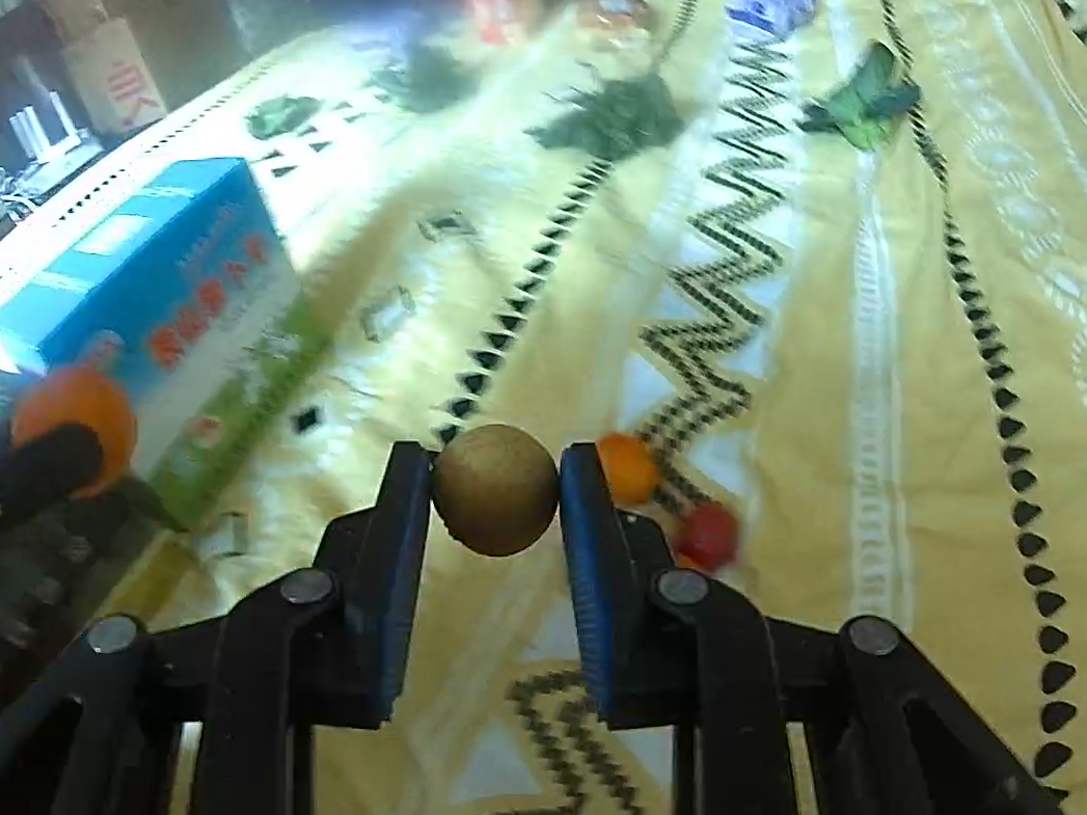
Prompt: What's the grasp width for the fruit at (492,476) in centimeters?
Response: 2.4 cm

Prompt: Give the 3D distance separating the yellow bedspread at (1000,377) and the fruit at (492,476).
(a) 109.8 cm
(b) 32.1 cm
(c) 17.4 cm
(d) 59.4 cm
Response: b

